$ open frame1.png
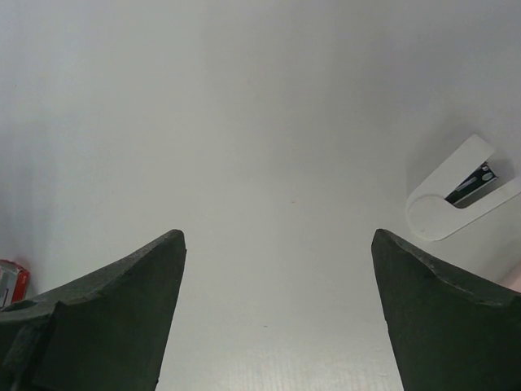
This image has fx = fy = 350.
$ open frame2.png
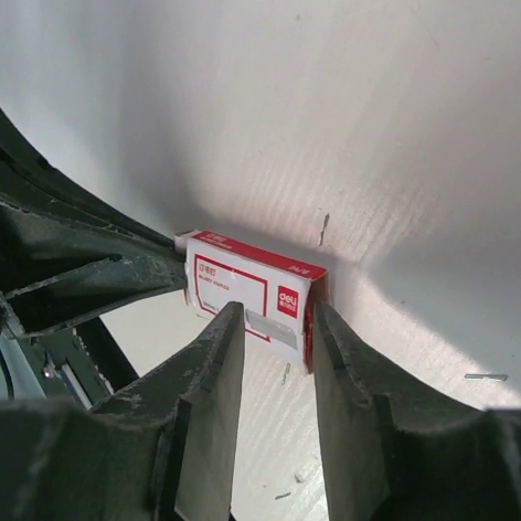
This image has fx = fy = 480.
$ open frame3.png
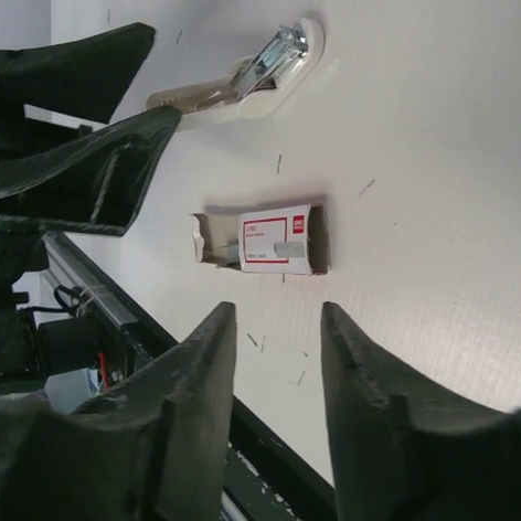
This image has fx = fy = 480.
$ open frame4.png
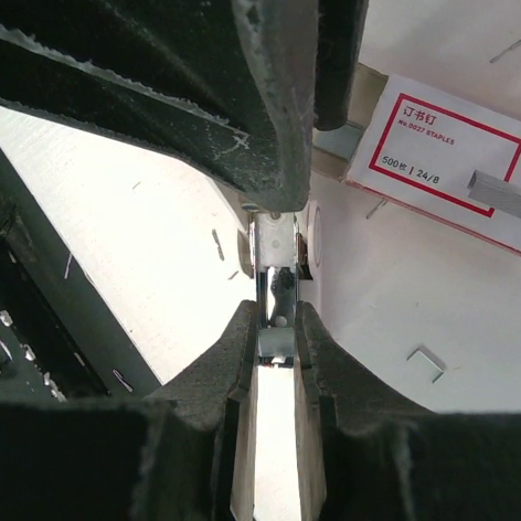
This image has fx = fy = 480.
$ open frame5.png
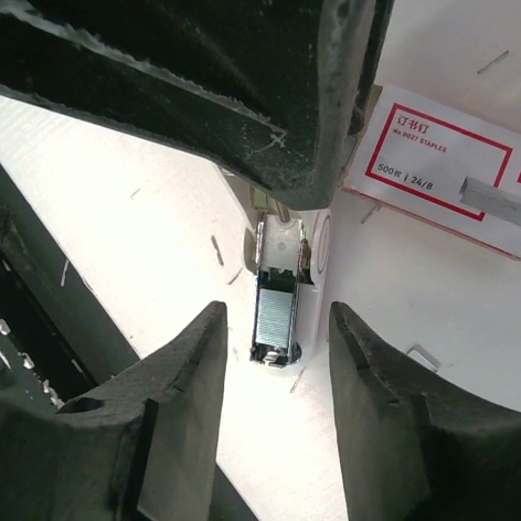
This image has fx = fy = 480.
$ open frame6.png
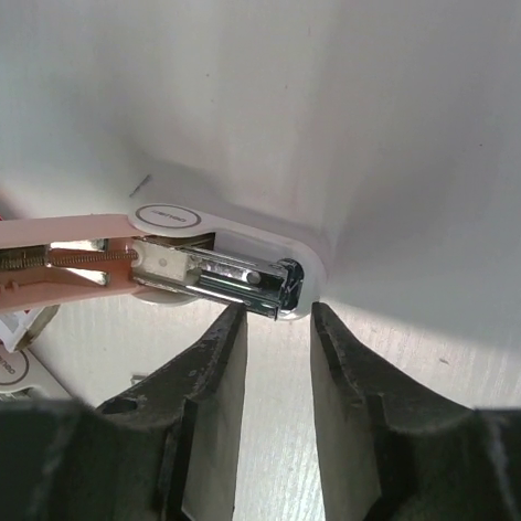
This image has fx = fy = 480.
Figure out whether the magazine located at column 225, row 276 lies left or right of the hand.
left
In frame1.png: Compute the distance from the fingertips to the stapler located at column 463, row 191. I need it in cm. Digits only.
11.9
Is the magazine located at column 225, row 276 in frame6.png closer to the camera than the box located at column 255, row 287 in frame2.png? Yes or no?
yes
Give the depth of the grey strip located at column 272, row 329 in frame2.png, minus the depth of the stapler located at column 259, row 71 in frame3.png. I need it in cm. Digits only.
-9.8
